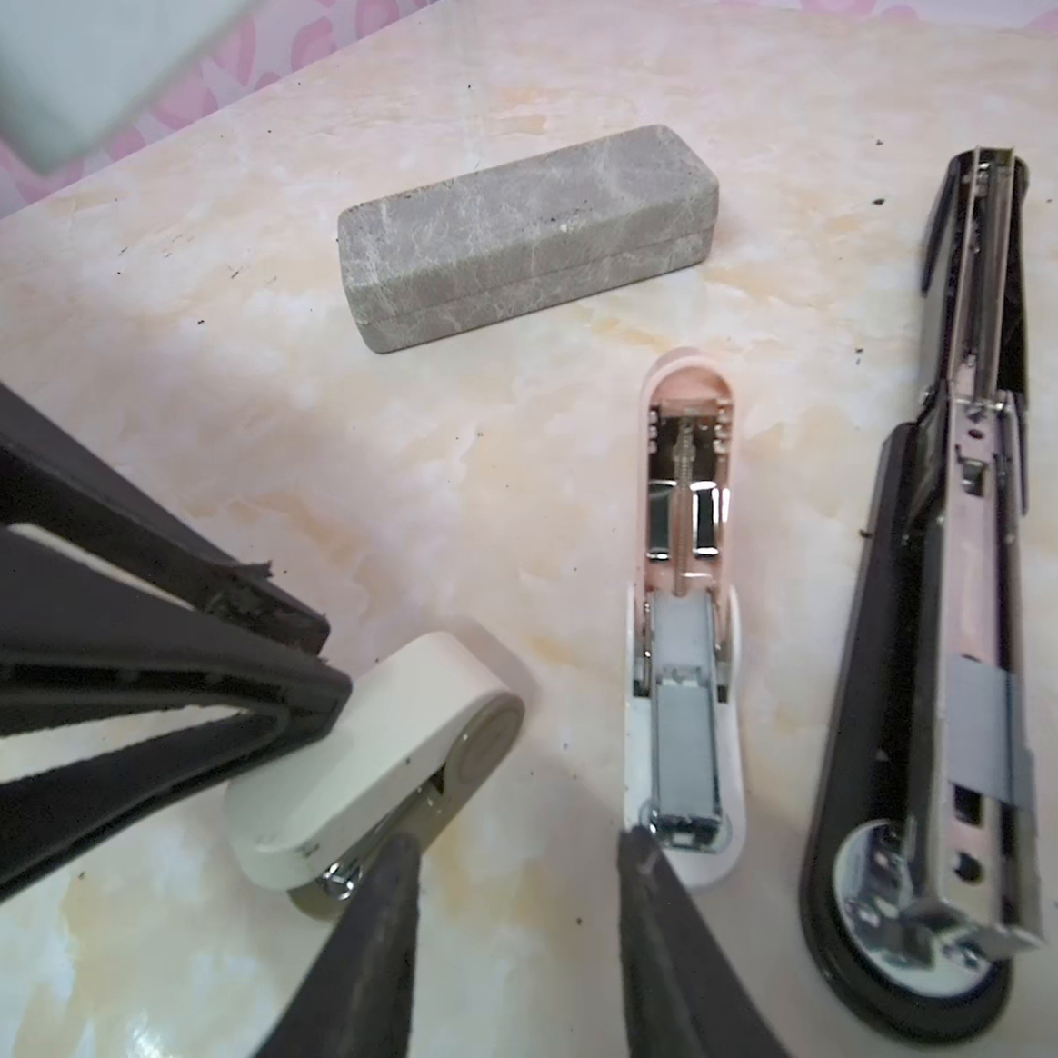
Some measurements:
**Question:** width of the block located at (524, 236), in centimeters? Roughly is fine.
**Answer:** I'd put it at 7 cm.

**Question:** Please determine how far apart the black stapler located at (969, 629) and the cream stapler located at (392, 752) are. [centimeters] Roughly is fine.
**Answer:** Estimated: 13 cm.

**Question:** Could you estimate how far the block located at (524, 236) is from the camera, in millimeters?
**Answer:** I'd say 246 mm.

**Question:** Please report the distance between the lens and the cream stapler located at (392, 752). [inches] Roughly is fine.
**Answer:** It's 5 in away.

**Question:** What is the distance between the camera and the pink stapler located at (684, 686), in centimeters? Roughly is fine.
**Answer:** Depth: 15 cm.

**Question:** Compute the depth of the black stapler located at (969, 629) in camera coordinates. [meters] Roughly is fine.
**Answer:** Its depth is about 0.13 m.

